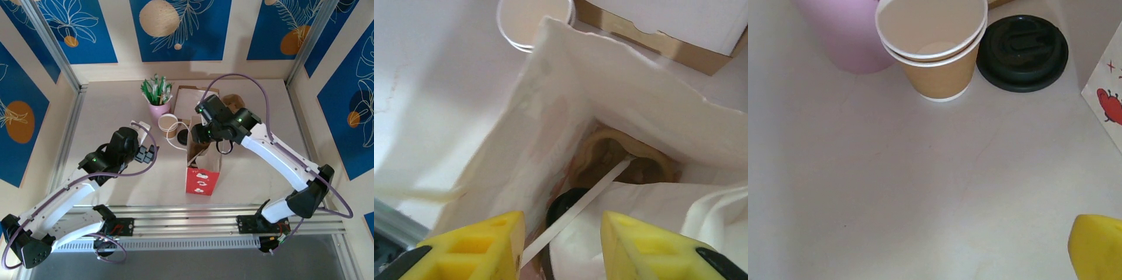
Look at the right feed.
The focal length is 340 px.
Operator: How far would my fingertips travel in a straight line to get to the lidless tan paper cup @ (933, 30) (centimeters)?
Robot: 23 cm.
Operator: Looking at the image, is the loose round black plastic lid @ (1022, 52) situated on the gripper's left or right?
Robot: Right.
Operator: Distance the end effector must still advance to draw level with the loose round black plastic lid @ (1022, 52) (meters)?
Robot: 0.25 m.
